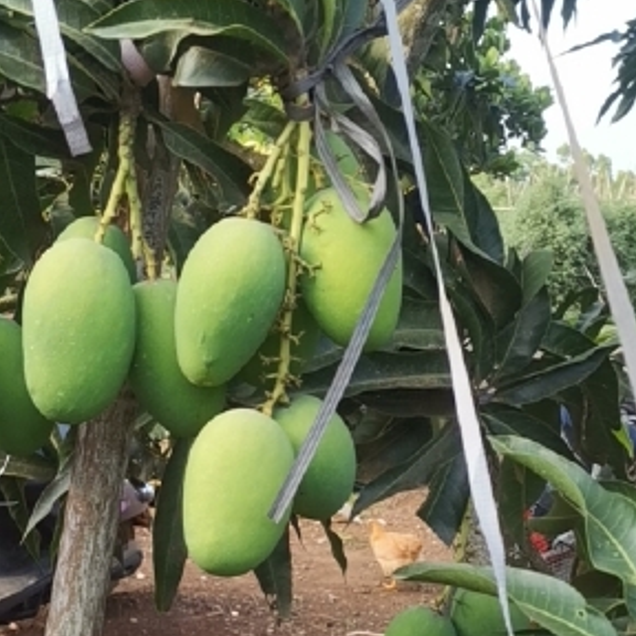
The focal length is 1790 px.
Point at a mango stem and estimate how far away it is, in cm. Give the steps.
Pixel: (292, 268)
Edge pixels: (270, 416), (305, 122)
Size in the image = √((305 − 270)² + (416 − 122)²) = 296 px
True size ≈ 19.7 cm
Distance = focal length × true size / size in the image = 1790 × 19.7 / 296 = 119.1 cm
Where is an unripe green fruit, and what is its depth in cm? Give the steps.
Pixel: (76, 330)
Edge pixels: (71, 425), (82, 241)
Size in the image = √((82 − 71)² + (425 − 241)²) = 184 px
True size ≈ 11.8 cm
Distance = focal length × true size / size in the image = 1790 × 11.8 / 184 = 114.8 cm
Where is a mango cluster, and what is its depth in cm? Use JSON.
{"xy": [153, 358], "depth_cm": 120.4}
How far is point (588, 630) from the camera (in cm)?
135.9
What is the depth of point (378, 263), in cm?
115.8
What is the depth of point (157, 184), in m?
1.375
